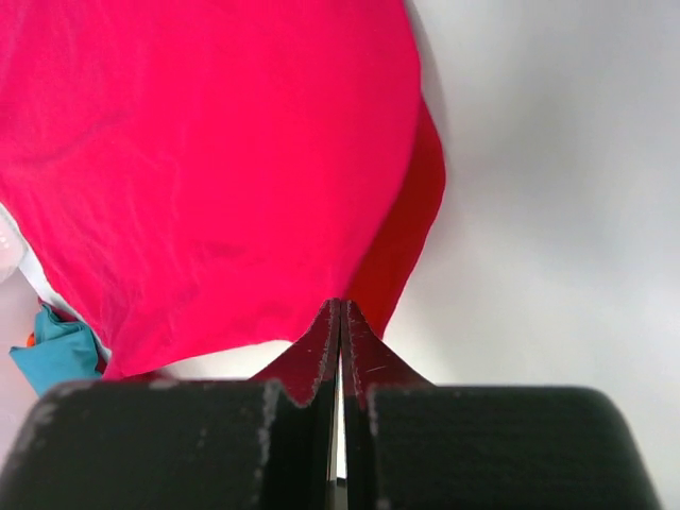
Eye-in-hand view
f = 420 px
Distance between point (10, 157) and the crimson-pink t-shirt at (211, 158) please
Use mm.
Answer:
Approximately 385 mm.
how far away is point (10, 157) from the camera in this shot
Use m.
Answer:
Approximately 0.480 m.
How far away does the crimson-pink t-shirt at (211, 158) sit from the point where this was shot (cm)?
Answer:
Approximately 25.8 cm.
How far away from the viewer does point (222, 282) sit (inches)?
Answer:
Approximately 12.4 in.
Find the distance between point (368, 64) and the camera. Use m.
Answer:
Approximately 0.171 m.
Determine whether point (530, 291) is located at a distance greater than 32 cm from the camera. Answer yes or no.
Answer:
No.
